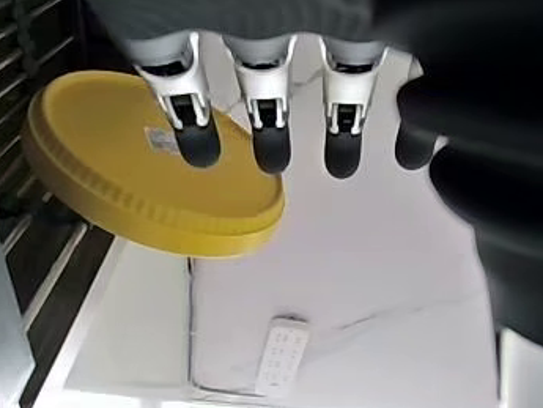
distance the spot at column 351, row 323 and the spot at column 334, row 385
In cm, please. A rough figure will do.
Approximately 20 centimeters.

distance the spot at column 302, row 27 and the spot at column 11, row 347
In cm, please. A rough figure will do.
Approximately 22 centimeters.

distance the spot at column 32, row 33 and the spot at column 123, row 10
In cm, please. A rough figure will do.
Approximately 36 centimeters.

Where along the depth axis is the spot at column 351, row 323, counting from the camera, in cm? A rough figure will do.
Approximately 90 centimeters.

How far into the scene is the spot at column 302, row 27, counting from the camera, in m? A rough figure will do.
Approximately 0.09 meters.

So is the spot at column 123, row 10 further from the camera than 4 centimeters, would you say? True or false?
True.

